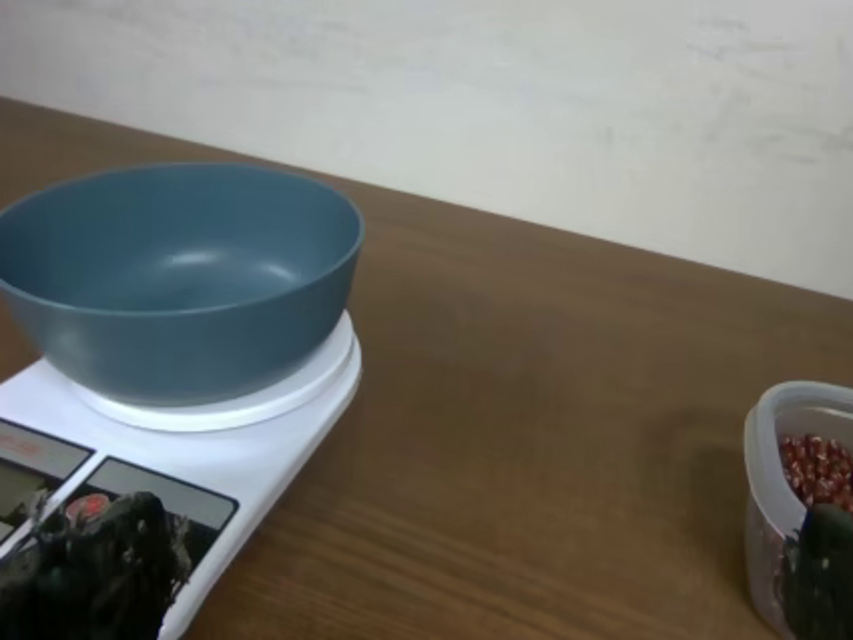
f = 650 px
**How far must the end effector move forward until its tips are level with the bowl at <169, 267>?**
The fingertips would draw even with the bowl at <169, 267> after a forward move of 27.9 cm.

**If the hand keeps moving straight where it points, how far until the fingertips are level with the white scale at <41, 434>?**
The remaining forward travel before the fingers are even with the white scale at <41, 434> is 16.7 cm.

**Quick one: lateral offset from the jaws to the bowl at <169, 267>?**
The off-center distance of the bowl at <169, 267> from the gripper centerline is 18.9 cm to the left.

